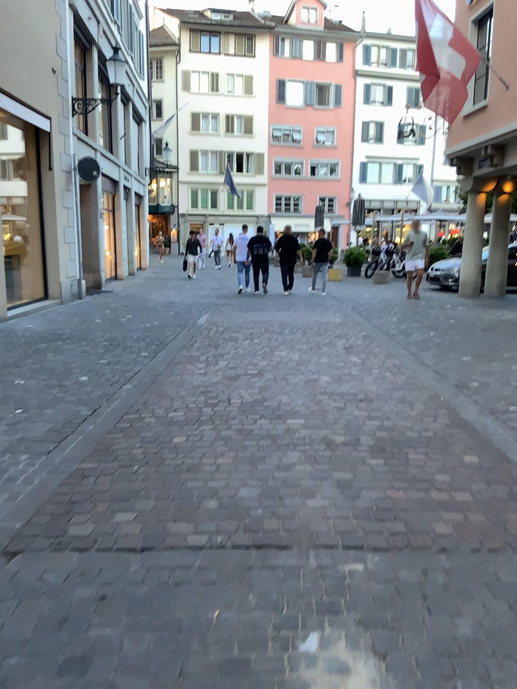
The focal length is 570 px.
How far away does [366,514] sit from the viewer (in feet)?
8.79

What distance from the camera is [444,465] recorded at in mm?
3285

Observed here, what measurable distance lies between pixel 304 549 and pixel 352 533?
0.86ft

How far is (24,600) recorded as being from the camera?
204 centimetres

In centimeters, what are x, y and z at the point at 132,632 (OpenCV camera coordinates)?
(-41, 96, 185)

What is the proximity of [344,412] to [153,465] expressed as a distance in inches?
63.7

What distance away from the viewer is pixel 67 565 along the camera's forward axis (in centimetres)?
226

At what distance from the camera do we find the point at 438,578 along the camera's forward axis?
2.16 metres

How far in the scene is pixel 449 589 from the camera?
6.84 feet

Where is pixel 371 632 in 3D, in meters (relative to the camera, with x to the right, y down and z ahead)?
(0.37, 0.95, 1.83)

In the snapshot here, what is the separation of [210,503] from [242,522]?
0.26 m

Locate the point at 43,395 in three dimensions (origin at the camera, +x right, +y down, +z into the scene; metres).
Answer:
(-1.77, 0.49, 4.71)

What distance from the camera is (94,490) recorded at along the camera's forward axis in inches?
117

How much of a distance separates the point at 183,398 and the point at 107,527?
85.2 inches

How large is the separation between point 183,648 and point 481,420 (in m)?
3.09

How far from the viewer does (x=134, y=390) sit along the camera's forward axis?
499 centimetres

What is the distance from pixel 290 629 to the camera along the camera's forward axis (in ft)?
6.08
